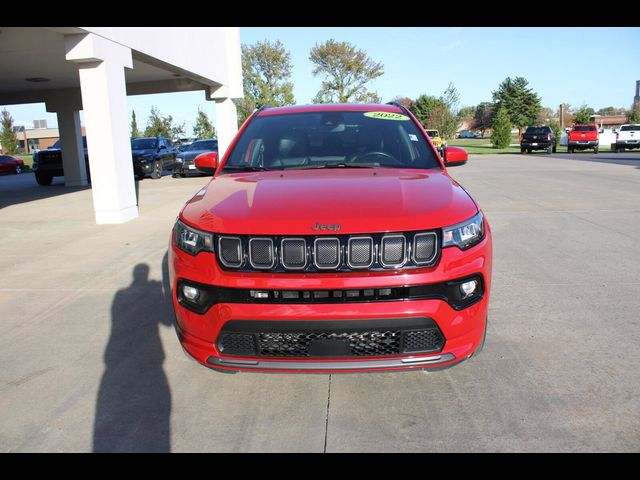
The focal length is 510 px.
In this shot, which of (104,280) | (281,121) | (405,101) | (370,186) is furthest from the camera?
(405,101)

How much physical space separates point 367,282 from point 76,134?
1828 cm

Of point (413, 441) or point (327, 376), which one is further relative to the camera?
point (327, 376)

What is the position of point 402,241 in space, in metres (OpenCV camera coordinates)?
(0.40, 0.01, 2.48)

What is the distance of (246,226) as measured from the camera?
8.34 feet

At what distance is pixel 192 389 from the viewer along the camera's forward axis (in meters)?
3.06

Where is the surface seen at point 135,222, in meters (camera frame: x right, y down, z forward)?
(-3.40, -0.32, 9.32)

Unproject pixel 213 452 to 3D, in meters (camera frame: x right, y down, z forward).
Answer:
(-0.51, 1.02, 2.44)

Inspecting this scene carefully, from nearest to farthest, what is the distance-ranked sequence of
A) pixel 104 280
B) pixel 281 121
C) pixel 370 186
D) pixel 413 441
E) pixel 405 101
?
pixel 413 441 < pixel 370 186 < pixel 281 121 < pixel 104 280 < pixel 405 101

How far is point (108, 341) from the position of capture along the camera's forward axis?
151 inches

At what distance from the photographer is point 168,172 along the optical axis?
25328mm

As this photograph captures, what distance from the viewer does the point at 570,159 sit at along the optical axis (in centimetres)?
2659

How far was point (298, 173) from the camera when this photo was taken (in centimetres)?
344

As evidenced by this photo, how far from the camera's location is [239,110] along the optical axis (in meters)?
43.9

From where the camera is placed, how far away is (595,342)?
11.7 feet

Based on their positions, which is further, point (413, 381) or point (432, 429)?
point (413, 381)

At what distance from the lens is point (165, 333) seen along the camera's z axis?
3.93 m

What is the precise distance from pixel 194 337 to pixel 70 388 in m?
1.07

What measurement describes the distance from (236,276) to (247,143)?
73.9 inches

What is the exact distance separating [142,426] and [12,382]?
117 centimetres

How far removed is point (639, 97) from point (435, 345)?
89994mm

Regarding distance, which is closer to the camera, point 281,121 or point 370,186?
point 370,186

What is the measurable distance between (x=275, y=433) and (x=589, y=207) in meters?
8.90
